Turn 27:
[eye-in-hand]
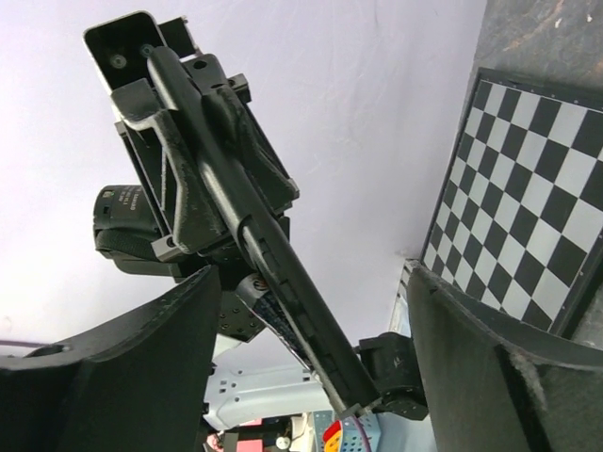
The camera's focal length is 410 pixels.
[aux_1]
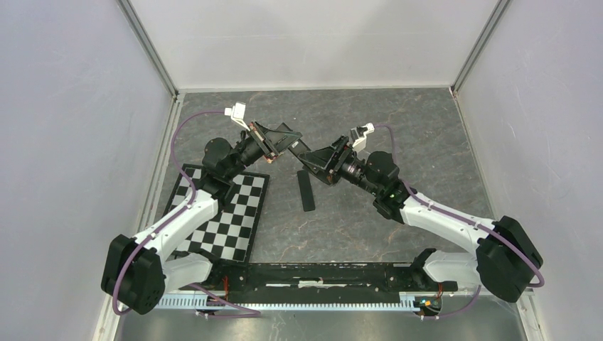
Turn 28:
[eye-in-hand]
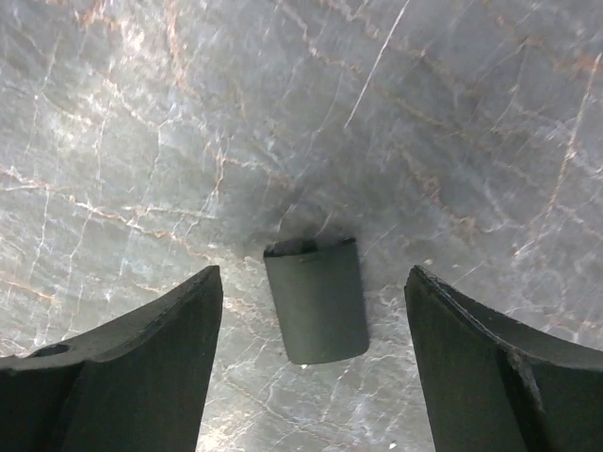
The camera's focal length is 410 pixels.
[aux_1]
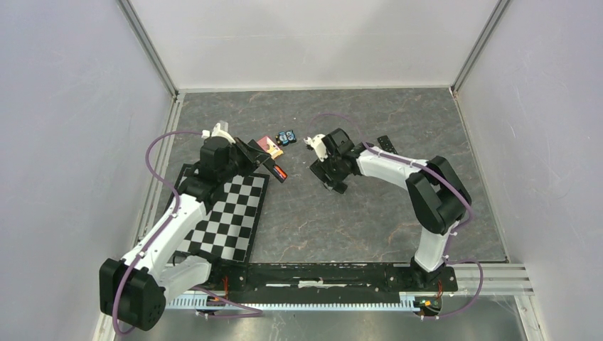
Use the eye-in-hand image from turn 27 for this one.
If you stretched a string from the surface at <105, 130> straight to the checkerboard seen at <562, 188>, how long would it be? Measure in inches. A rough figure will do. 26 in
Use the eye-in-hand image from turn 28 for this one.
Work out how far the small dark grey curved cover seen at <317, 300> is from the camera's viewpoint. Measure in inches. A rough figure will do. 7 in
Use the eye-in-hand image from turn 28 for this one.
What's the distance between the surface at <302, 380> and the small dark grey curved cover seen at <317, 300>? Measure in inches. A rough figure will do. 2 in
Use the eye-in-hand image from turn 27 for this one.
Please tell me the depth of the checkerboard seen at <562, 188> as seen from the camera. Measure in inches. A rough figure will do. 14 in
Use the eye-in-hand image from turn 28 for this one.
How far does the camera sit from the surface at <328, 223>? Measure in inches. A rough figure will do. 6 in
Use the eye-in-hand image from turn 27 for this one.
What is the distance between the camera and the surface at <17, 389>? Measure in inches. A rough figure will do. 2 in
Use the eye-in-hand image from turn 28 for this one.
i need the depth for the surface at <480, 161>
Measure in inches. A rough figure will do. 6 in
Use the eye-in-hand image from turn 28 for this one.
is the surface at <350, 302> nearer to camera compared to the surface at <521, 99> No
